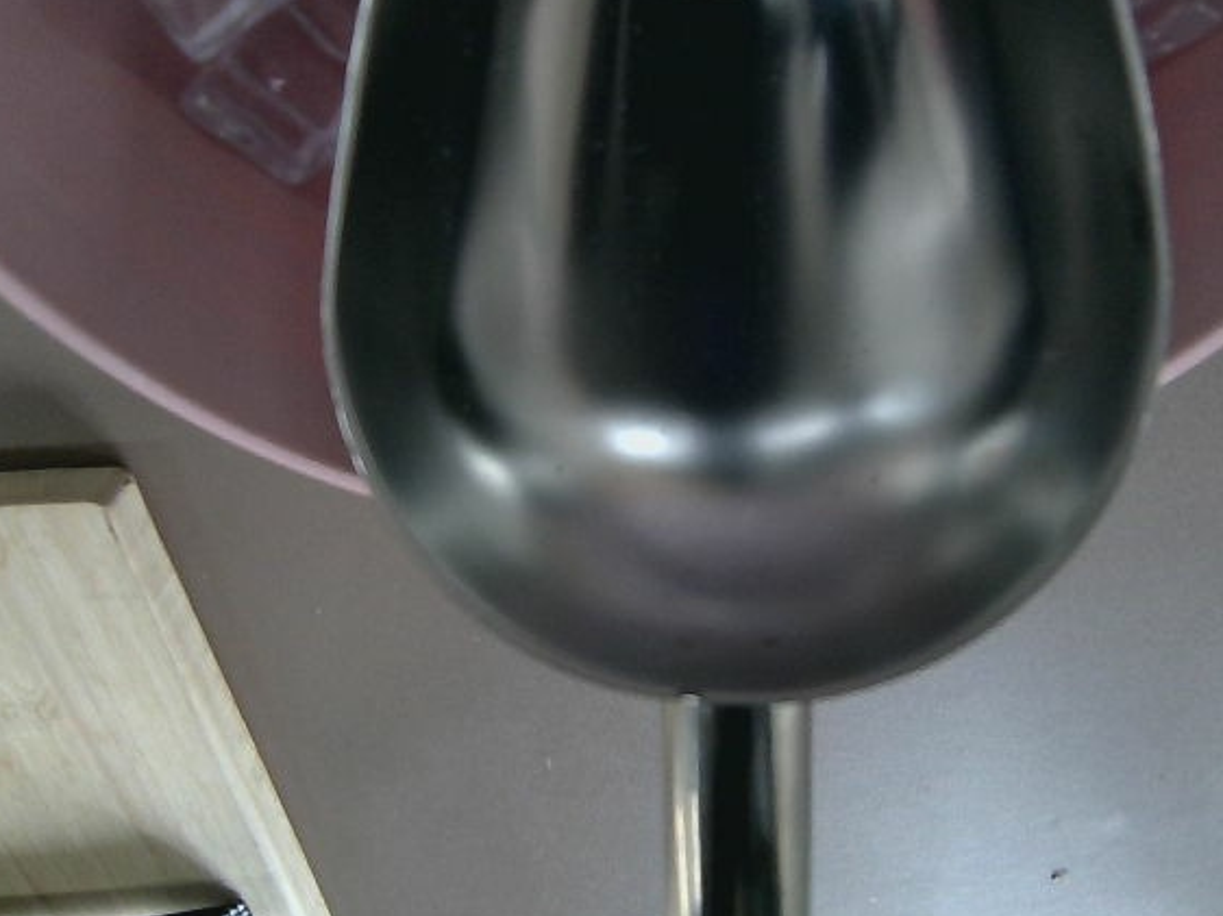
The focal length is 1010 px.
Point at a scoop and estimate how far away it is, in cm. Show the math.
Location: (747, 353)
Endpoints: (347, 439), (1132, 439)
Size in the image = 1132 - 347 = 785 px
True size ~ 10.1 cm
Distance from the camera = focal length * true size / size in the image = 1010 * 10.1 / 785 = 13.0 cm
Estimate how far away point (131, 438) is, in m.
0.255
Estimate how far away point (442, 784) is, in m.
0.335
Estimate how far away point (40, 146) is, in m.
0.134
